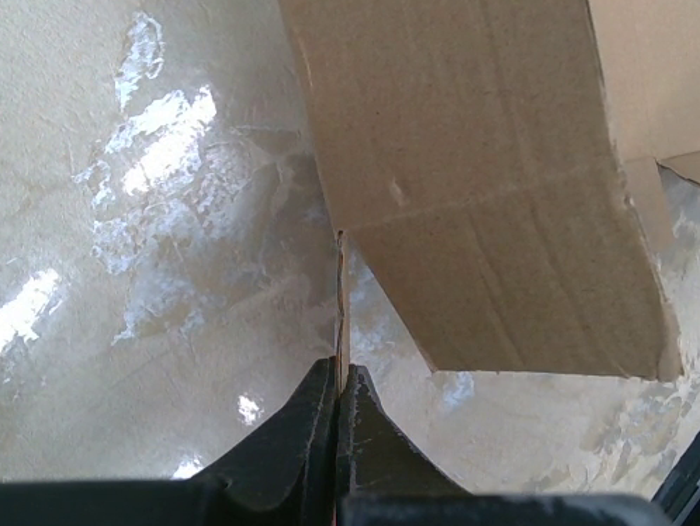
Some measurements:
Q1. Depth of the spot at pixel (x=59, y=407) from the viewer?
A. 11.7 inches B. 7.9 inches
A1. B

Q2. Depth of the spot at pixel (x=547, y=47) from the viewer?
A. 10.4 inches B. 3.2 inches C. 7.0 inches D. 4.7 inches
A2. B

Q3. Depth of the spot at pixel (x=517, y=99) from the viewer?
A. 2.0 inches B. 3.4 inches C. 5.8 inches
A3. B

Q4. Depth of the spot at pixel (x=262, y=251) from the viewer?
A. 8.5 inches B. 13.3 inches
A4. A

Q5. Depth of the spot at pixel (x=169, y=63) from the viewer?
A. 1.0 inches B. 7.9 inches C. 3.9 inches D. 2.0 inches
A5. B

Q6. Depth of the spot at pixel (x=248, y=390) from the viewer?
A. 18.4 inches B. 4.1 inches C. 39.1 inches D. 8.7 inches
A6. D

